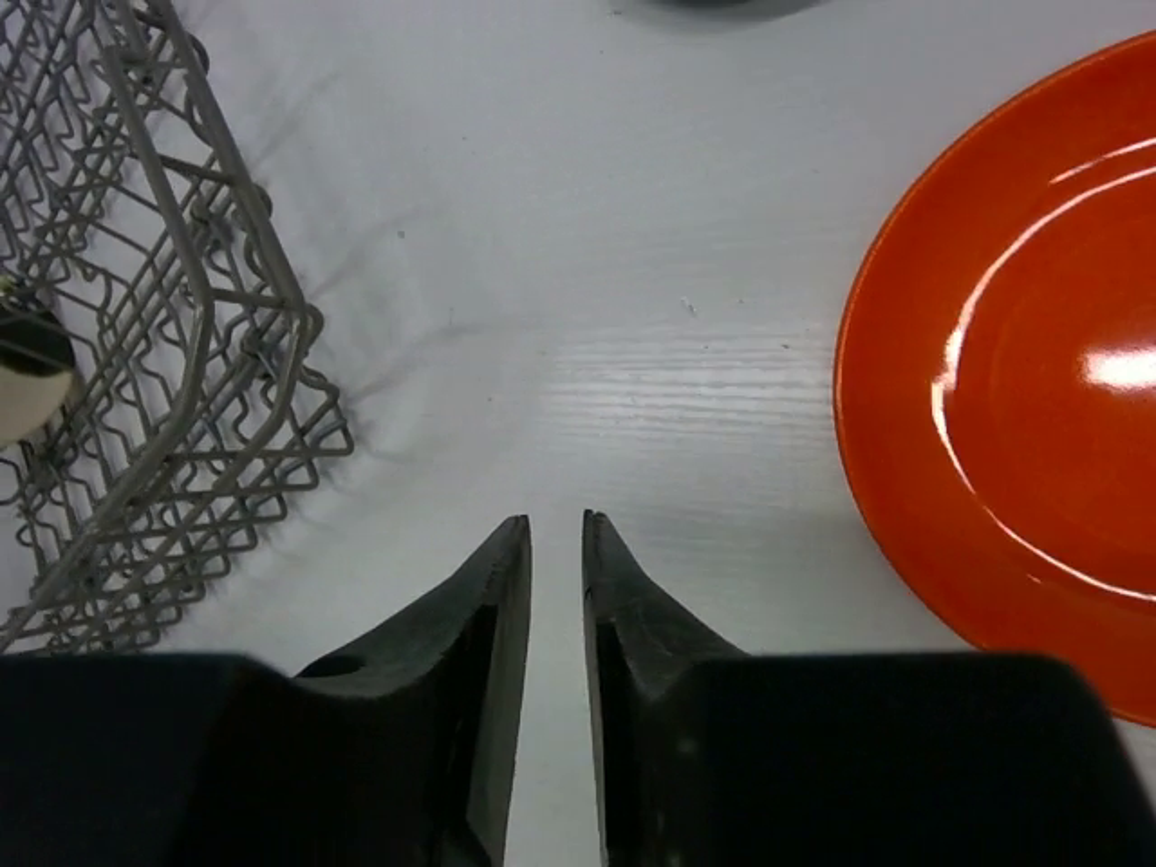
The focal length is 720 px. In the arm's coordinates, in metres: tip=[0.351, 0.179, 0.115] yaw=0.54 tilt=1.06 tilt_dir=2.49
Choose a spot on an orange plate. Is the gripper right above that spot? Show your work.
Orange plate: at (997, 353)
Spot straight below the gripper: (728, 516)
Gap right in the picture ≈ 0.077 m
Gap up in the picture ≈ 0.043 m
Picture right, in the arm's axes = (cos(yaw), sin(yaw)) = (cos(0.54), sin(0.54)) = (0.858, 0.514)
Picture up, in the arm's axes = (-sin(yaw), cos(yaw)) = (-0.514, 0.858)
Move = gap right × picture right + gap up × picture up = 0.077 × (0.858, 0.514) + 0.043 × (-0.514, 0.858) = (0.044, 0.076) m
Goal = tip + move = (0.351, 0.179) + (0.044, 0.076) = (0.395, 0.255) m
Distance to move = √(0.044² + 0.076²) = 0.088 m
Lined up (within 0.02 m)? 0.088 ≥ 0.02, so no
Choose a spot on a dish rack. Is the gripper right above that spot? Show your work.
Dish rack: at (163, 486)
Spot straight below the gripper: (728, 516)
Gap right in the picture ≈ -0.179 m
Gap up in the picture ≈ 0.012 m
Picture right, in the arm's axes = (cos(yaw), sin(yaw)) = (cos(0.54), sin(0.54)) = (0.858, 0.514)
Picture up, in the arm's axes = (-sin(yaw), cos(yaw)) = (-0.514, 0.858)
Move = gap right × picture right + gap up × picture up = -0.179 × (0.858, 0.514) + 0.012 × (-0.514, 0.858) = (-0.160, -0.082) m
Goal = tip + move = (0.351, 0.179) + (-0.160, -0.082) = (0.191, 0.097) m
Distance to move = √((-0.160)² + (-0.082)²) = 0.180 m
Lined up (within 0.02 m)? 0.180 ≥ 0.02, so no
